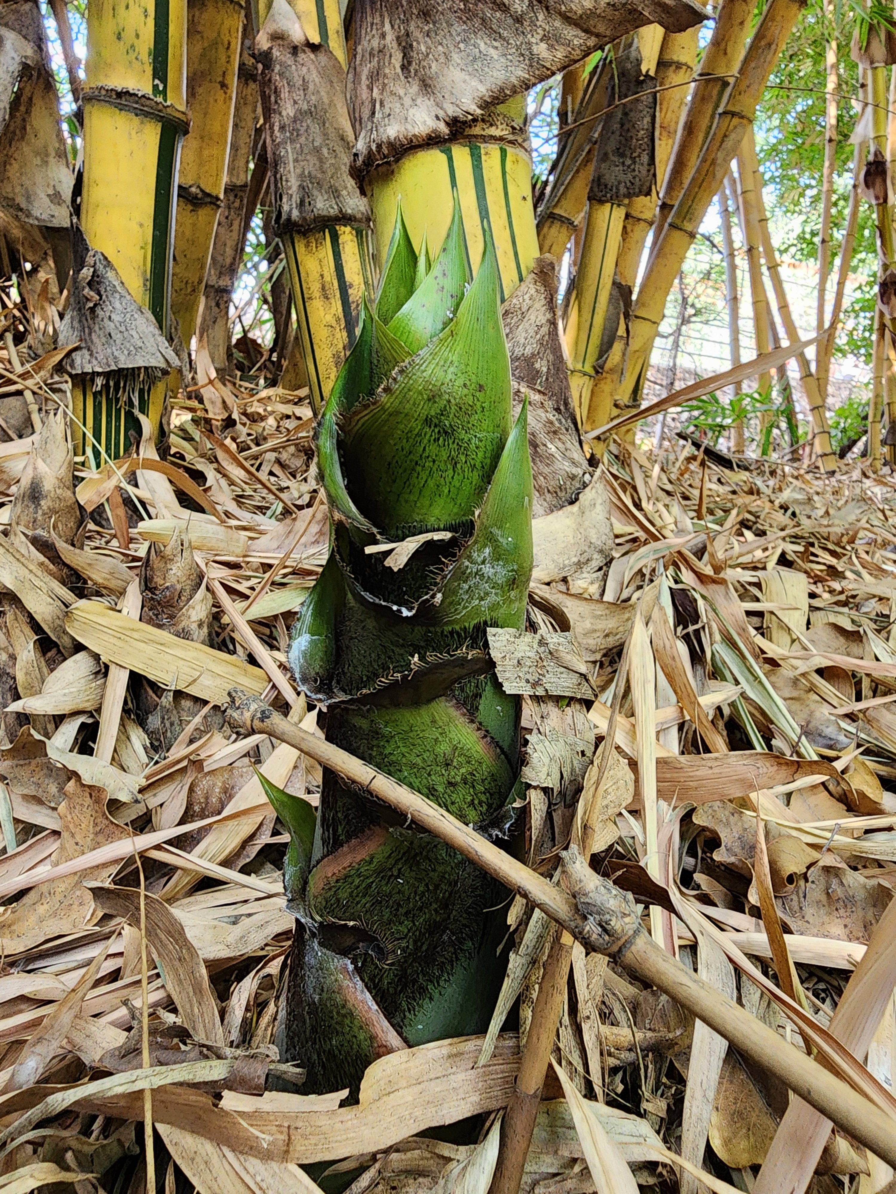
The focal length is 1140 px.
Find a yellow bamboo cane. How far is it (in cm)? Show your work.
Position in the image: (645, 208)
Edge pixels: (595, 427), (685, 32)
Size in pixels = sqrt((685 - 595)^2 + (427 - 32)^2) = 405 px
True size: about 56.0 cm
Distance from the camera = focal length * true size / size in pixels = 1140 * 56.0 / 405 = 157.6 cm
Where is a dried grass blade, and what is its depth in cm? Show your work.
Position in the image: (705, 386)
Edge pixels: (586, 438), (822, 333)
Size in pixels = sqrt((822 - 586)^2 + (438 - 333)^2) = 258 px
True size: about 23.6 cm
Distance from the camera = focal length * true size / size in pixels = 1140 * 23.6 / 258 = 104.3 cm
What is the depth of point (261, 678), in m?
0.916
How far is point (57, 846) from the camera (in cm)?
81.8
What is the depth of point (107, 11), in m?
1.027
